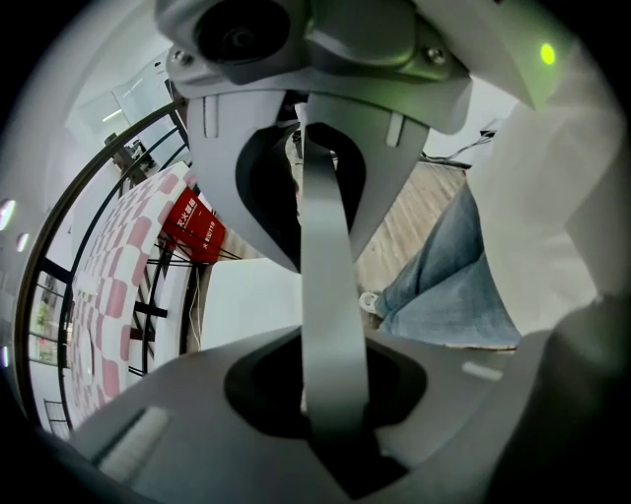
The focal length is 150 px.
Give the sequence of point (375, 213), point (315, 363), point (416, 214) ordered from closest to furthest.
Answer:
point (315, 363)
point (375, 213)
point (416, 214)

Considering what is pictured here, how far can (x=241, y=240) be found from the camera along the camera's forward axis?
1.053 metres

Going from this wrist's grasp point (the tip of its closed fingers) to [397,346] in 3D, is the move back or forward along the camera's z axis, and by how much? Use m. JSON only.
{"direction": "back", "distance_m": 0.045}

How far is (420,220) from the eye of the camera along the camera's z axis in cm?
104.5

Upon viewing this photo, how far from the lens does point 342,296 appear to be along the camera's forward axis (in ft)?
0.197

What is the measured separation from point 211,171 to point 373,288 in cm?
90.6

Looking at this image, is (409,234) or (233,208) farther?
(409,234)

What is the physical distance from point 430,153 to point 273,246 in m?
2.269

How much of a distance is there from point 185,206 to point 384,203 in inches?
42.09

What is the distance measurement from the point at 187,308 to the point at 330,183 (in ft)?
4.124

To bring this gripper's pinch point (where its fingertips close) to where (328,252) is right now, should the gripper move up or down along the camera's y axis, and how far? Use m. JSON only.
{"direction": "up", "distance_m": 0.053}

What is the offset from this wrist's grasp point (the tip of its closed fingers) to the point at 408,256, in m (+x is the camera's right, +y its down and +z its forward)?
(0.598, -0.020, 0.803)

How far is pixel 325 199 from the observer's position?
0.080 m

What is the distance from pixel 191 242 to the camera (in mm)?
758

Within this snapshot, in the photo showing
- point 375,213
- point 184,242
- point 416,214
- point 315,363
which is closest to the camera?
point 315,363

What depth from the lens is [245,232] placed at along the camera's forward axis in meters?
0.074

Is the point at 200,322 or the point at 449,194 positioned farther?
the point at 449,194

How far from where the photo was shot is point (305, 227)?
71mm

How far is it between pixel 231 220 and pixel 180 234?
0.973 m

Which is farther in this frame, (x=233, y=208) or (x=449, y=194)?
(x=449, y=194)

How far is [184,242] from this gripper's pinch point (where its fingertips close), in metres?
1.009

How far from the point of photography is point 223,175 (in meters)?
0.050

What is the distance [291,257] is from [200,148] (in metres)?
0.070

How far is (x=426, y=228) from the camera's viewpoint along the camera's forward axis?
1004 millimetres

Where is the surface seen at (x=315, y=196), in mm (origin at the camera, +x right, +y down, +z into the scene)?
(-2, -31, 81)

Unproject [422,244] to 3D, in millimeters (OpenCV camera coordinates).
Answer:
(749, -50, 945)

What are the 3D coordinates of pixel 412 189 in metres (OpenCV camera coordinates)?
(0.887, -0.590, 1.208)
